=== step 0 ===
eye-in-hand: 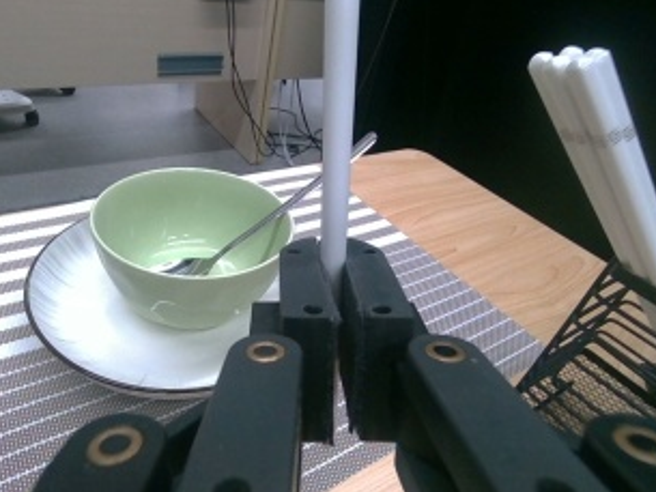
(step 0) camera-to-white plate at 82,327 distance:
11 inches
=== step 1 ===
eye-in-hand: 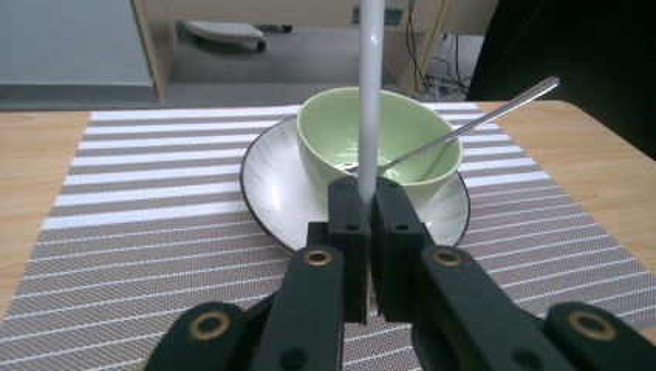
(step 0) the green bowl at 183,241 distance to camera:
13 inches
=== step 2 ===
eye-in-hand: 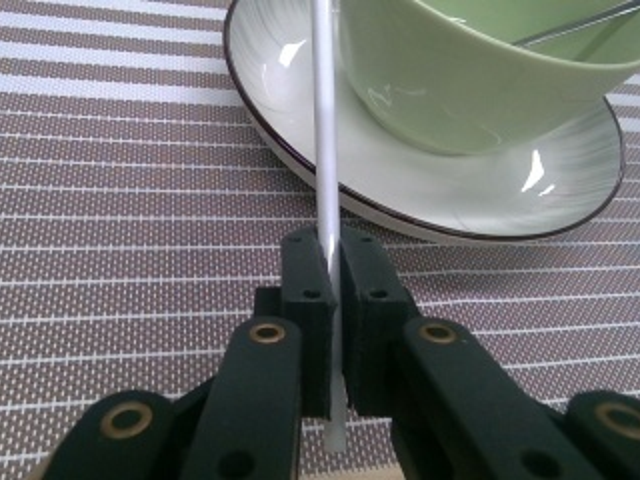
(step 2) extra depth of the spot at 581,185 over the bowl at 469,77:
2 inches
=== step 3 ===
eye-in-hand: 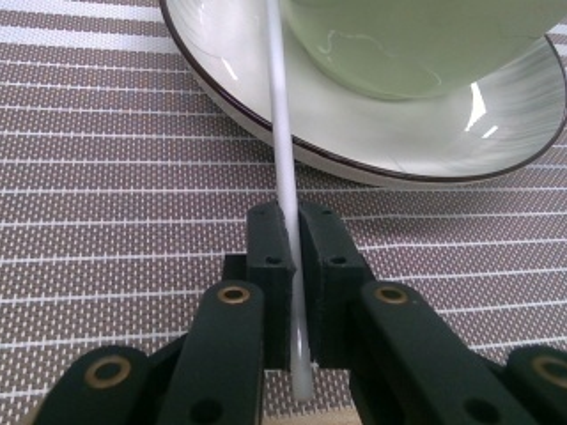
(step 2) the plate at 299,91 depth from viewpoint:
8 inches
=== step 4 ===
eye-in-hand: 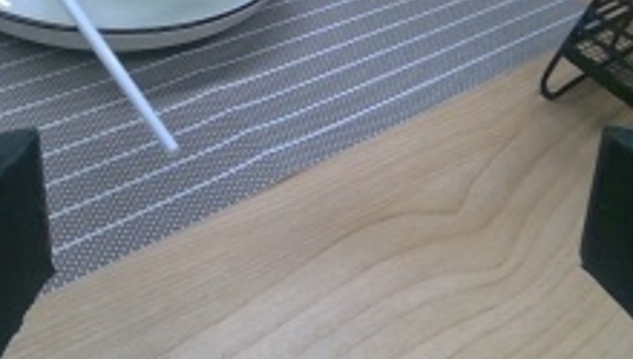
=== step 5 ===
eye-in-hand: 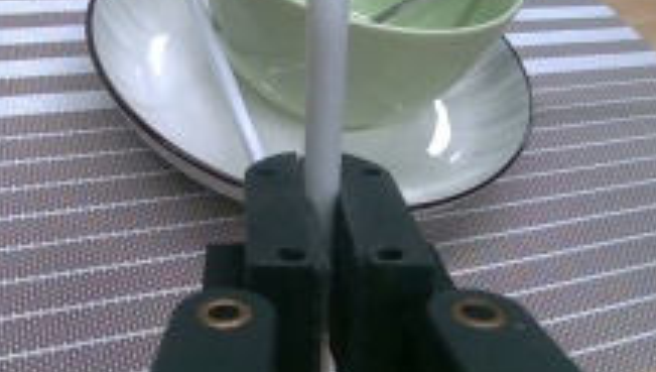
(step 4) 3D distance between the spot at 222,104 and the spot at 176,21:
2 inches
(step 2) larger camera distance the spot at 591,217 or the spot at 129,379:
the spot at 591,217
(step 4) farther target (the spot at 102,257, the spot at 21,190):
the spot at 102,257
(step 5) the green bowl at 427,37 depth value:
8 inches
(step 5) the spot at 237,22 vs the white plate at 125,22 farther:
the white plate at 125,22
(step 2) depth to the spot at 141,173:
6 inches
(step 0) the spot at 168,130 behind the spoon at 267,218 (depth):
60 inches
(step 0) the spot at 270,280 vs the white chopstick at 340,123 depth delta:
7 inches
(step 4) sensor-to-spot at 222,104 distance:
10 inches
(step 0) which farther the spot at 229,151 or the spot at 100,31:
the spot at 229,151
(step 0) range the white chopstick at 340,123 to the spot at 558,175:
44 inches
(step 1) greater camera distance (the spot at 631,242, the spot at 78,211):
the spot at 631,242
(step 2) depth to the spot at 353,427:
5 inches
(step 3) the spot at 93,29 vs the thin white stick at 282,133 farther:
the spot at 93,29
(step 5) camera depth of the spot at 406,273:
3 inches
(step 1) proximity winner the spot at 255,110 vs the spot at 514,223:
the spot at 514,223
